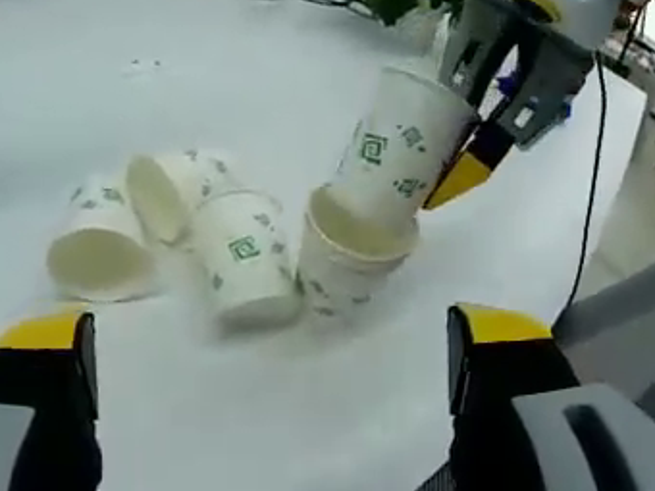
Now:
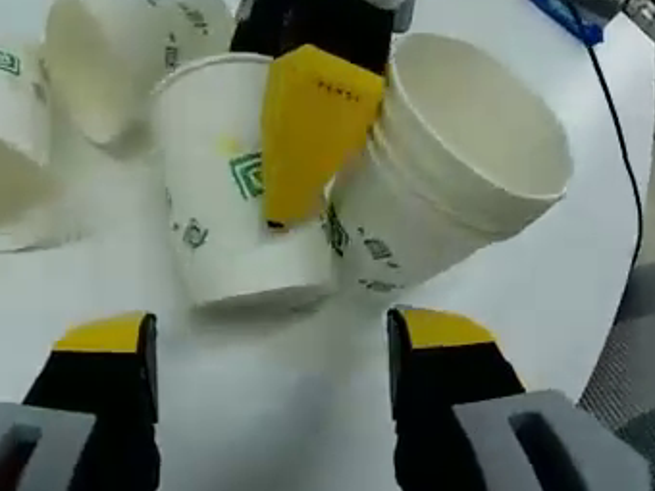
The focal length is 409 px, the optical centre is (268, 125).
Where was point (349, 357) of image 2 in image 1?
[315, 356]
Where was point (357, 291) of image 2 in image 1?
[313, 315]
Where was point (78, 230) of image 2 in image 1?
[156, 288]
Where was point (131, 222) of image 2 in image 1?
[187, 284]
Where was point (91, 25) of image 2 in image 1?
[161, 175]
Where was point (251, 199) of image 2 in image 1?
[251, 263]
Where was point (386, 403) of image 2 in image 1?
[338, 383]
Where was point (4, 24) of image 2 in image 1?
[86, 160]
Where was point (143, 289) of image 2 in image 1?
[195, 319]
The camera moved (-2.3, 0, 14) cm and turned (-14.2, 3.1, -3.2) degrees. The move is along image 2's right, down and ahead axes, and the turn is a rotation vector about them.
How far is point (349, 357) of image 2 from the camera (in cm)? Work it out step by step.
In image 1: (315, 356)
Lens distortion: too large to triangulate
Estimated depth ≈ 15.0 cm
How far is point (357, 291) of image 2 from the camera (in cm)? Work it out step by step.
In image 1: (313, 315)
Lens distortion: too large to triangulate
Estimated depth ≈ 16.0 cm
